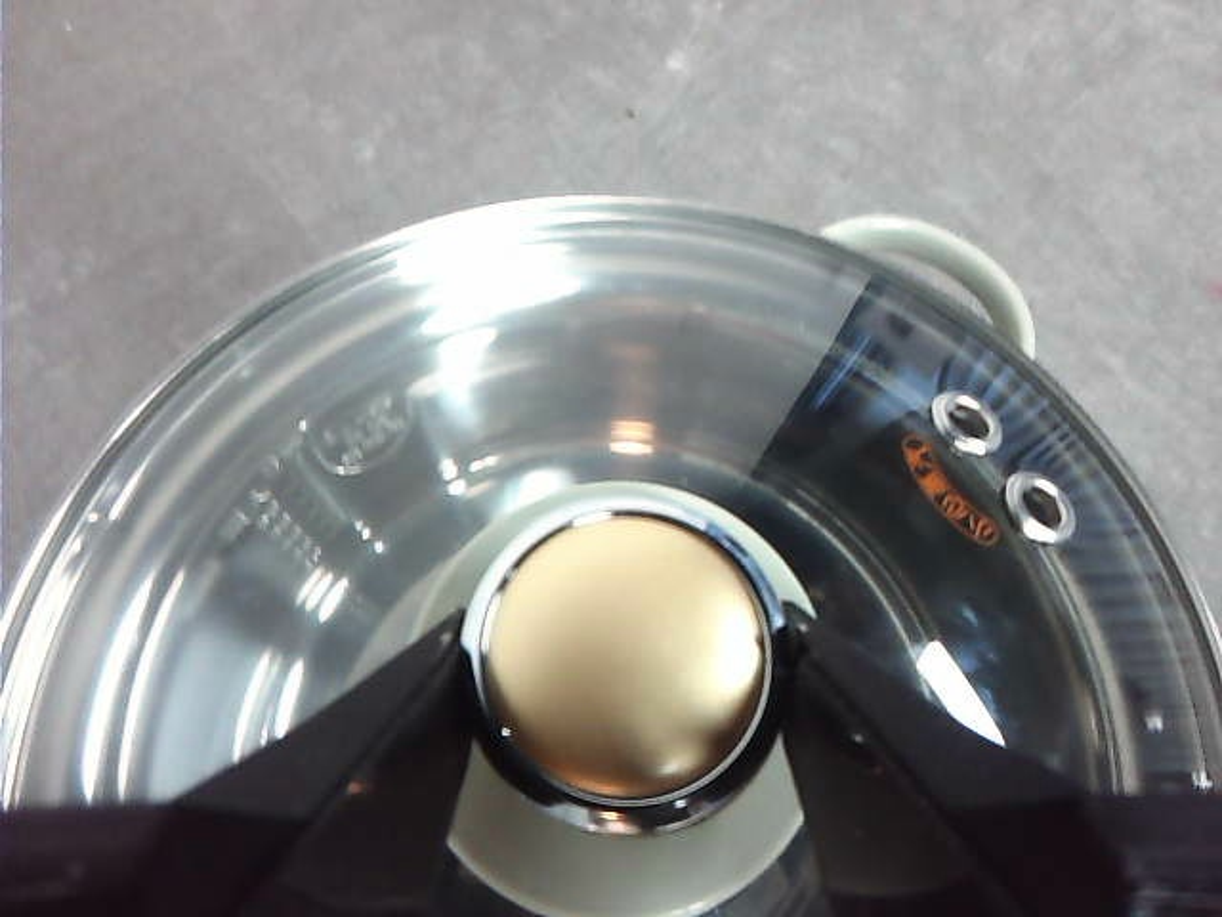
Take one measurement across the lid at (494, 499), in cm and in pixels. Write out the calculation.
Actual span ≈ 22.7 cm
Edges: (66, 505), (1135, 492)
Span in the image = √((1135 − 66)² + (505 − 492)²) = 1069 px
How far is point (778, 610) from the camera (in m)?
0.115
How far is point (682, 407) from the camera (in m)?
0.235
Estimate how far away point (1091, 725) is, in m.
0.191
